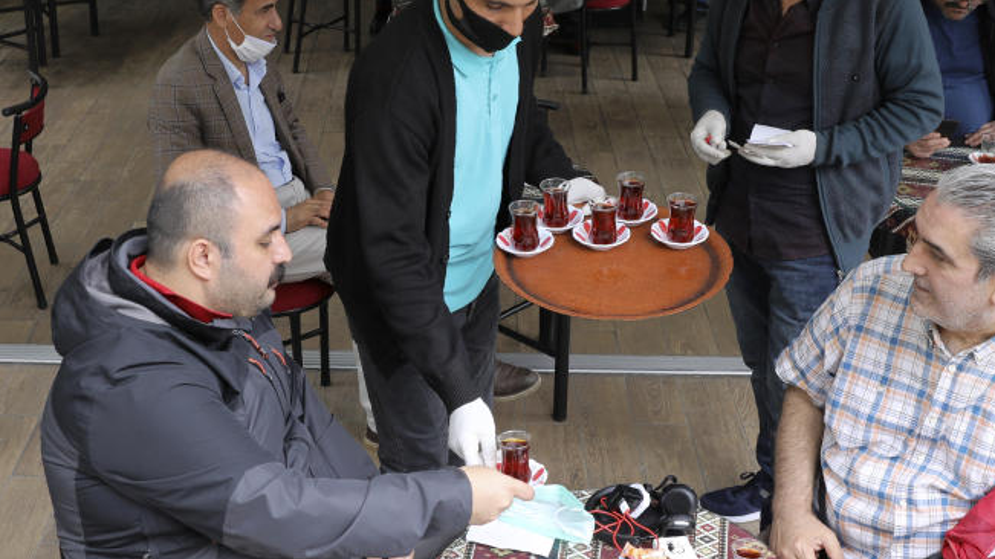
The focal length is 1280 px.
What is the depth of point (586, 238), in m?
3.390
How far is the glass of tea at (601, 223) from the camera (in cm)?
333.6
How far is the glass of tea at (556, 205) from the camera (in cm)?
338.1
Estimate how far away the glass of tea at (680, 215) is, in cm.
337.3
